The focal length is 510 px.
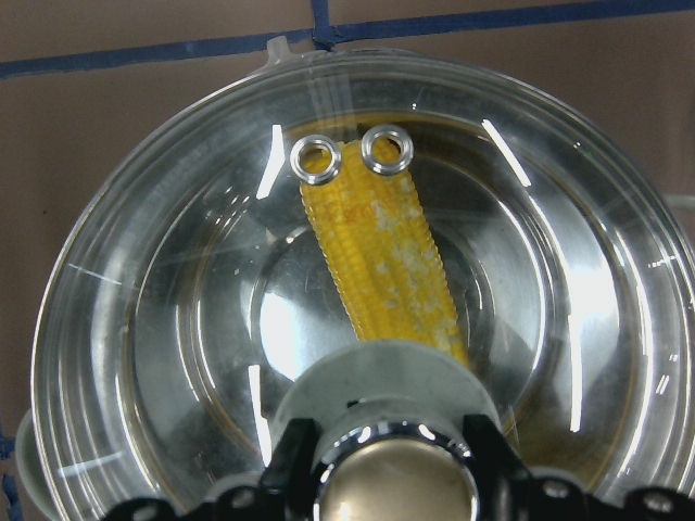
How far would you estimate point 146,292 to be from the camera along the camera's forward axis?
0.212 m

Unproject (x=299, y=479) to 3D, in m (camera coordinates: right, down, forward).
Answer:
(-0.013, 0.055, 0.126)

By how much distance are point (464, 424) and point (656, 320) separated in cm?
10.3

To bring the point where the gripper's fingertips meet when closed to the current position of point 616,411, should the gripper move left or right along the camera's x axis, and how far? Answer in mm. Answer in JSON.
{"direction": "right", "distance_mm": 100}

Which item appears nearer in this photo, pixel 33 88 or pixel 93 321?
pixel 93 321

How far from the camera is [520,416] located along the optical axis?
0.262 meters

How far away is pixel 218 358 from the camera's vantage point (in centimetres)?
26.7

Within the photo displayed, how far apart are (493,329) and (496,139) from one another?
0.118 m

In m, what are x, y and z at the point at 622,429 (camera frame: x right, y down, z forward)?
(0.113, 0.070, 0.208)

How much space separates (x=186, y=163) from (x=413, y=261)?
10.3 centimetres

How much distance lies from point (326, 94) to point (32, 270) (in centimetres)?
24.2

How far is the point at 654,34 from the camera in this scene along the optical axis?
11.62 inches

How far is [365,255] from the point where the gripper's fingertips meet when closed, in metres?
0.086

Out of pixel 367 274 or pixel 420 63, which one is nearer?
pixel 420 63

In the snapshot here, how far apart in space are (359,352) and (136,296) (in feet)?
0.347

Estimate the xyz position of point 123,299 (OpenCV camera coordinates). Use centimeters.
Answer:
(-9.1, 1.5, 20.2)

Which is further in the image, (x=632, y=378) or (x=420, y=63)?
(x=632, y=378)

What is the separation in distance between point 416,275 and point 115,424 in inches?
5.43

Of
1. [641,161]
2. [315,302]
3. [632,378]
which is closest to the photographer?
[632,378]

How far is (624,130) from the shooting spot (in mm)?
304

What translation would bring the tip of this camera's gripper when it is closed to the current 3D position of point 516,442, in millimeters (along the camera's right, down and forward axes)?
(74, 36, 99)

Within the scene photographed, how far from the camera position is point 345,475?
127 millimetres

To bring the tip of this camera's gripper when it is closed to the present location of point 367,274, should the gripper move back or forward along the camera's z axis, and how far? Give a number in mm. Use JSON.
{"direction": "forward", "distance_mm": 63}

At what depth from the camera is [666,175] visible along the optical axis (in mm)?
308

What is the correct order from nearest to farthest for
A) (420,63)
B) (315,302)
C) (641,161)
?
1. (420,63)
2. (315,302)
3. (641,161)

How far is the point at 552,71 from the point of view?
0.299 metres

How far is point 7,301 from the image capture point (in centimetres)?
32.3
